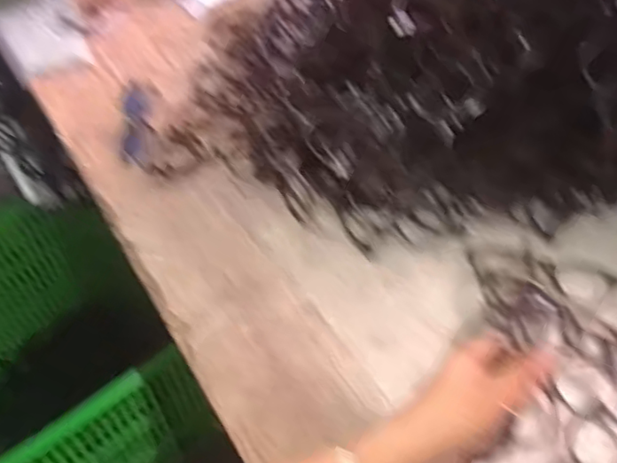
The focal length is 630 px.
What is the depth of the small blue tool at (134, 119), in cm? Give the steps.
Edges: (137, 82), (136, 165)
True size across the view: about 11.4 cm
Size in pixels = sqrt((137 - 136)^2 + (165 - 82)^2) = 83 px
Depth = focal length * true size / size in pixels = 630 * 11.4 / 83 = 86.5 cm
